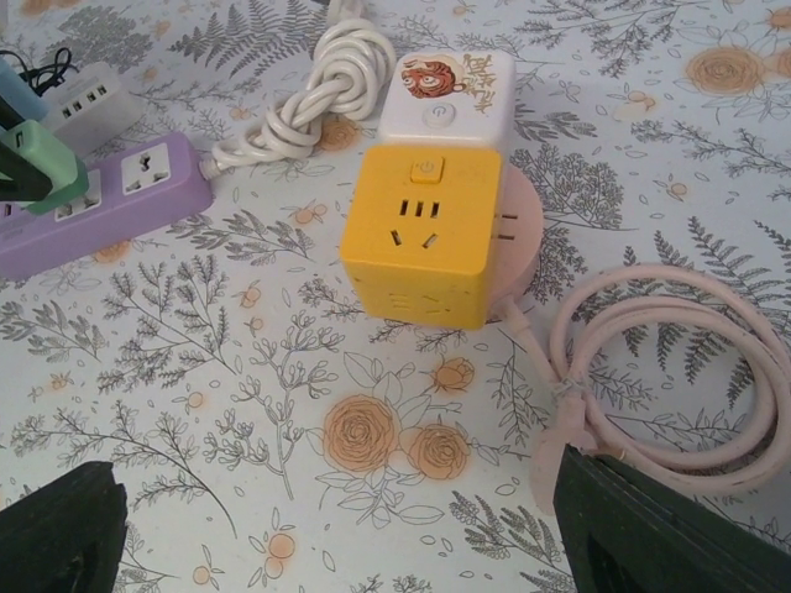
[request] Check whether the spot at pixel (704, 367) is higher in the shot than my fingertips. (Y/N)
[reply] Y
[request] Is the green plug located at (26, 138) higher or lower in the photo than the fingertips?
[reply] higher
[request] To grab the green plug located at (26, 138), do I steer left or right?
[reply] left
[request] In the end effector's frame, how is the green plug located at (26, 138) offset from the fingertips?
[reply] left 18.2 cm, up 2.8 cm and forward 22.6 cm
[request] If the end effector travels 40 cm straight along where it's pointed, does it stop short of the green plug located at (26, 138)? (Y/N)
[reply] N
